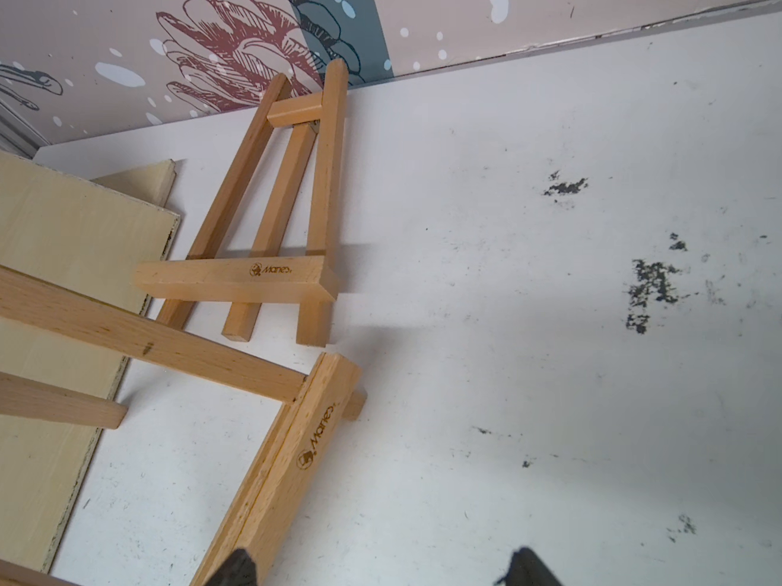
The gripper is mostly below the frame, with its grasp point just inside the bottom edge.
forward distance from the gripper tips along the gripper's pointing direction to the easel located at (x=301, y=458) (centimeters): 9.9
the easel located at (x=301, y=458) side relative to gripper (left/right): left
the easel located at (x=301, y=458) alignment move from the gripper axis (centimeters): left 4.3 and down 5.7
